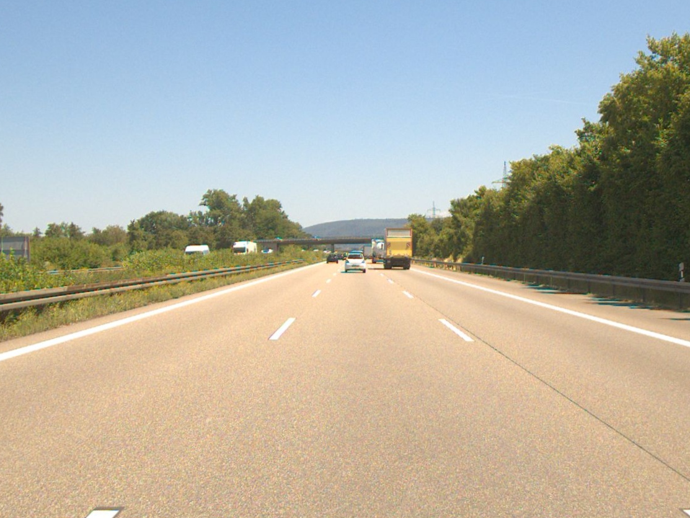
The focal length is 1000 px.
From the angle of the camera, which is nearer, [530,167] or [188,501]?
[188,501]

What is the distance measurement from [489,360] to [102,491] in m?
8.71

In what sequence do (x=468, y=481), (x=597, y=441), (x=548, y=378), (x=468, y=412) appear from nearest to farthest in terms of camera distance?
(x=468, y=481) < (x=597, y=441) < (x=468, y=412) < (x=548, y=378)

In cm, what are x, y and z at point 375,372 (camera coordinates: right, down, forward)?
(40, 140, 1291)

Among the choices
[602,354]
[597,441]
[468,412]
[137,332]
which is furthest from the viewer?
[137,332]

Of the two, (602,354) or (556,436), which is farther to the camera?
(602,354)

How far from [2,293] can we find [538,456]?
536 inches

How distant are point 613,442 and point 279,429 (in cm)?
283

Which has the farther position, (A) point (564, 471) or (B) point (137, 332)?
(B) point (137, 332)

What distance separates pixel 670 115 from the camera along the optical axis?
3996cm

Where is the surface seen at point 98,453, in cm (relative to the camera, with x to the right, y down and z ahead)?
(-188, 141, 772)

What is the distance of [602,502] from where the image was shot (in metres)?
6.15

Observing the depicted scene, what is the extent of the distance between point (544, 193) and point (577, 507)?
59.4 m

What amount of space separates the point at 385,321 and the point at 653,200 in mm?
22911

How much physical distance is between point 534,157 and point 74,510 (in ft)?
226

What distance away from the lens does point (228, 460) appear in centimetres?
740

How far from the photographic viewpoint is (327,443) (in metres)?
8.24

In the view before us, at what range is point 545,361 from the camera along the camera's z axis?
14.5 metres

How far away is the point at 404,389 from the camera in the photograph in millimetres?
11290

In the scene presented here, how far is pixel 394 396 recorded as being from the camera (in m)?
10.9

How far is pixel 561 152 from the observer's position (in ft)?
217

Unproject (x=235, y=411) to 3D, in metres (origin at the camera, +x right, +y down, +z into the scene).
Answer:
(-1.06, 1.41, 9.81)

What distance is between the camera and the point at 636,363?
46.4ft
